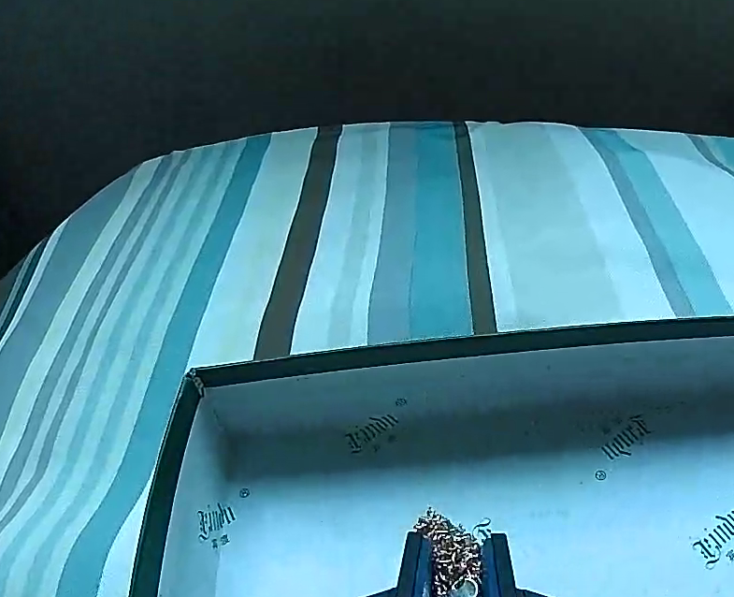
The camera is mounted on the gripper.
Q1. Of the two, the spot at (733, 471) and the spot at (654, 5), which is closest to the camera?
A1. spot at (733, 471)

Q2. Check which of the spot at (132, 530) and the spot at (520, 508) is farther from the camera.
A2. spot at (132, 530)

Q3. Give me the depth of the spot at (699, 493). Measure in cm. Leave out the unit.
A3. 13.8

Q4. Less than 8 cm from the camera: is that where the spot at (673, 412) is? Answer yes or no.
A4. No.

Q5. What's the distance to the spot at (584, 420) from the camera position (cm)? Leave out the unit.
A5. 16.1

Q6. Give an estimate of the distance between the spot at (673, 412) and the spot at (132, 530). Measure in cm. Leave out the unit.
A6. 18.3

